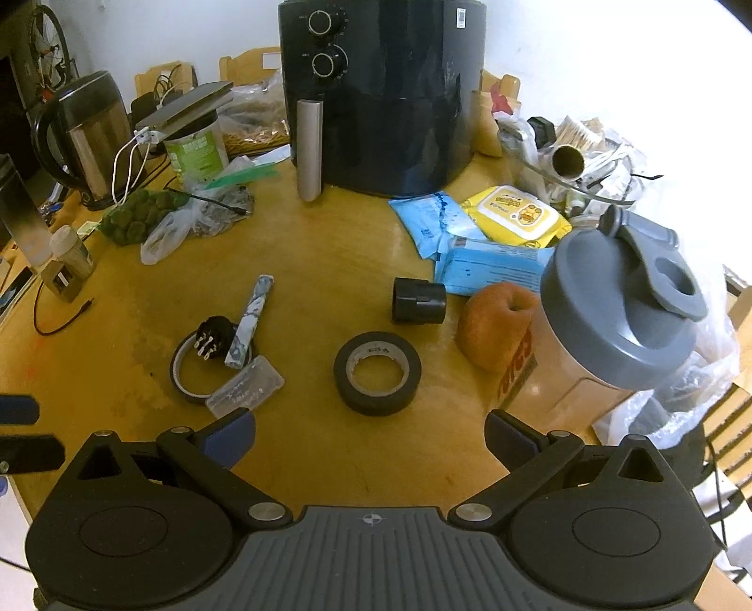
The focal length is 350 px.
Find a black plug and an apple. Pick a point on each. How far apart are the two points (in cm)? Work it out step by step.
Black plug: pixel (214, 337), depth ≈ 30.4 cm
Apple: pixel (494, 325), depth ≈ 26.7 cm
Difference in the image plane ≈ 24.2 cm
Depth difference = 30.4 - 26.7 = 3.7 cm
Straight-line distance = √(difference in the image plane² + depth difference²) = √(24.2² + 3.7²) = 24.5 cm
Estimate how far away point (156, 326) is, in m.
0.340
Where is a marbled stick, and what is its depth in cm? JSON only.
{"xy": [249, 325], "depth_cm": 31.6}
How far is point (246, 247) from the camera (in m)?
0.409
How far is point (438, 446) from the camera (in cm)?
26.8
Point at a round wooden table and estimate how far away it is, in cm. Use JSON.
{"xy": [329, 263], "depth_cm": 38.7}
